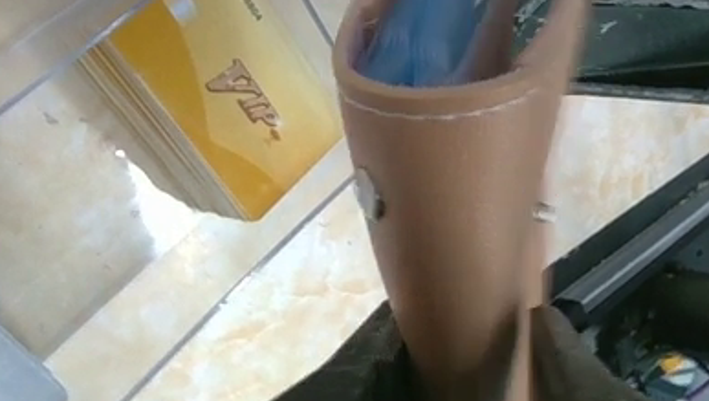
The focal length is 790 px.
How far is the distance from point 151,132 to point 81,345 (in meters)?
0.086

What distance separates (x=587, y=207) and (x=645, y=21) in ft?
1.072

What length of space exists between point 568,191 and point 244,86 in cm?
25.6

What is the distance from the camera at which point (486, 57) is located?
0.106m

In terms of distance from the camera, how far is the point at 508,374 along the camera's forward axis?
0.396 feet

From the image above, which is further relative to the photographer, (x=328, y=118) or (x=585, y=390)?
(x=328, y=118)

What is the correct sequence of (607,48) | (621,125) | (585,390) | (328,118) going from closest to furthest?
(585,390) < (607,48) < (328,118) < (621,125)

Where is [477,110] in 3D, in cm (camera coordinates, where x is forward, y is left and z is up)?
(8.4, -1.3, 1.0)

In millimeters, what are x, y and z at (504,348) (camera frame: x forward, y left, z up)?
(116, -23, -22)

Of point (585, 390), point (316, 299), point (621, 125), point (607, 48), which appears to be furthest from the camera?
point (621, 125)

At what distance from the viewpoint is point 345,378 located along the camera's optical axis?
10.3cm

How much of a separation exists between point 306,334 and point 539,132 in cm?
29.2

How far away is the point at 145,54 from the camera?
10.39 inches

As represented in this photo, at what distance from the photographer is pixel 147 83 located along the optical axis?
26.5 centimetres

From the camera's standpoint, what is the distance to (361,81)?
89 millimetres

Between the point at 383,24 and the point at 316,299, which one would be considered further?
the point at 316,299

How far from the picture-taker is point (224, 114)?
0.283 metres

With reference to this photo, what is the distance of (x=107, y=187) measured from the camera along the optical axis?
0.308 meters

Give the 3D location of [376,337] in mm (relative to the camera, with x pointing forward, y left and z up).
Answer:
(121, -4, -21)

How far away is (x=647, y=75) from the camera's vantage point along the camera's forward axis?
181mm

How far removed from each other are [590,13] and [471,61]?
8.2cm

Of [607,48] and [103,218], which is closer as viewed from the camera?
[607,48]

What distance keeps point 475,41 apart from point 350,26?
0.019m
